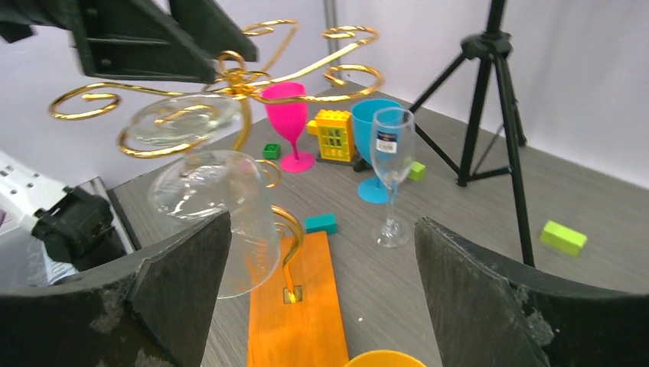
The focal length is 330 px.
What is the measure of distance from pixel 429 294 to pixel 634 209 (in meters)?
0.60

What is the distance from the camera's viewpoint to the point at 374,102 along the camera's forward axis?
21.76 inches

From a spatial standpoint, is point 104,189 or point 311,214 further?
point 104,189

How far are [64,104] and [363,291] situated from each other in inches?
27.15

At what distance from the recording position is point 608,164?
0.60 metres

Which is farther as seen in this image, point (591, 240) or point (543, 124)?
point (543, 124)

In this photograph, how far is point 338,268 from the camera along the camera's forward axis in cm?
50.2

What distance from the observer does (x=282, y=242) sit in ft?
1.74

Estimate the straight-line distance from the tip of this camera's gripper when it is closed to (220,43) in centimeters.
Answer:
20.1

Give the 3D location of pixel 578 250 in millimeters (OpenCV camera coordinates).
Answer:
(356, 93, 461)

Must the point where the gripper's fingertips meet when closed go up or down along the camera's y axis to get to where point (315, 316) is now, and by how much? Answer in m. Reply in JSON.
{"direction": "down", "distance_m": 0.153}

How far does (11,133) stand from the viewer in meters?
0.63

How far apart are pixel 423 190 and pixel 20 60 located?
2.524ft

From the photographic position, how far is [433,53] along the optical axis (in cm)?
77.7

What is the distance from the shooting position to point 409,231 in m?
0.54

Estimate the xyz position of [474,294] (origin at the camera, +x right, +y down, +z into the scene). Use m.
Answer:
(0.040, 0.030, 0.090)

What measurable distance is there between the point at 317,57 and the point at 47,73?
0.66 m

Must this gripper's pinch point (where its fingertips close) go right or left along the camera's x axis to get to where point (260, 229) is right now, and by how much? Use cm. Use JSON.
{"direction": "left", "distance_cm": 3.6}

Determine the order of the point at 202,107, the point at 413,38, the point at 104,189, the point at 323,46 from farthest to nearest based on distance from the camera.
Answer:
the point at 323,46
the point at 413,38
the point at 104,189
the point at 202,107

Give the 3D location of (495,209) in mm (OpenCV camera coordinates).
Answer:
(286, 43, 556)

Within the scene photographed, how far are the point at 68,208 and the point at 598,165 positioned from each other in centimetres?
88.1

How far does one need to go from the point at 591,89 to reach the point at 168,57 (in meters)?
0.67

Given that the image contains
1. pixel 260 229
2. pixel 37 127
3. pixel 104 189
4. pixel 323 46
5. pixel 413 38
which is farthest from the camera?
pixel 323 46

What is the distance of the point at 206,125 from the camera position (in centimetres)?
16.7

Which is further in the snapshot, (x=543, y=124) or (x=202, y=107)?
(x=543, y=124)

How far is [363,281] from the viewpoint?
18.92 inches

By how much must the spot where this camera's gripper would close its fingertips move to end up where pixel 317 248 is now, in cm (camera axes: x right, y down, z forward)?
(-1.1, 8.1, 36.3)
